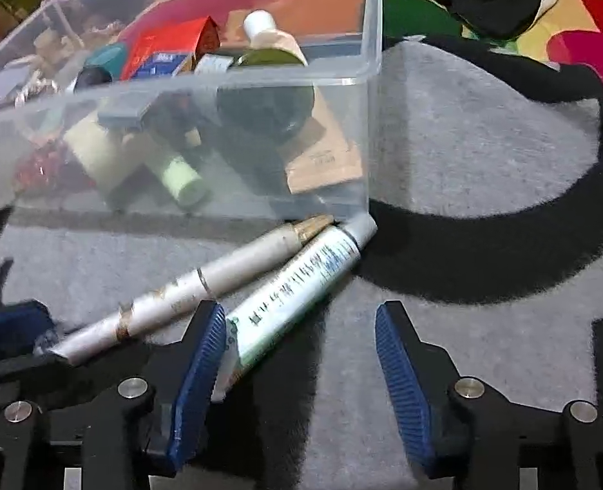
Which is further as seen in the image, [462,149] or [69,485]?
[462,149]

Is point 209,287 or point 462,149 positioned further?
point 462,149

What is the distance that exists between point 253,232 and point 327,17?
0.157 m

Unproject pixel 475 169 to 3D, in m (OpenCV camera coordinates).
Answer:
(0.075, -0.031, 0.158)

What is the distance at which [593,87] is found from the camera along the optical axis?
16.9 cm

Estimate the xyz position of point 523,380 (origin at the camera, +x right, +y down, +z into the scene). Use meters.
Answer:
(0.074, 0.046, 0.112)

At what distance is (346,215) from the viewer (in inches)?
6.04

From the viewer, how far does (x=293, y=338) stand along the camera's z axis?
0.136m

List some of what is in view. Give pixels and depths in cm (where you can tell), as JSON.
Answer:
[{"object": "clear plastic bin", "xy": [369, 0]}, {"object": "grey blanket", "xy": [498, 187], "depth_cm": 15.1}, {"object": "ointment tube", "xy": [297, 282], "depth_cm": 13.3}]

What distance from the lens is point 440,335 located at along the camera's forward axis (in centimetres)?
12.7

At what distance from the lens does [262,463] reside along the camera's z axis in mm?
113

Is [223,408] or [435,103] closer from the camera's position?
[223,408]

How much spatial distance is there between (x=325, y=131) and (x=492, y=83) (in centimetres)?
11.1

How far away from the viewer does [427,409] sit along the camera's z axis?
7.4 centimetres

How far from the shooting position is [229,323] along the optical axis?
0.419 ft

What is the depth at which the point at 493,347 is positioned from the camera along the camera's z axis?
0.121 meters

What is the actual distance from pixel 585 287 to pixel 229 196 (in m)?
0.144

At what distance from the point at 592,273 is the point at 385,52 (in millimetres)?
162
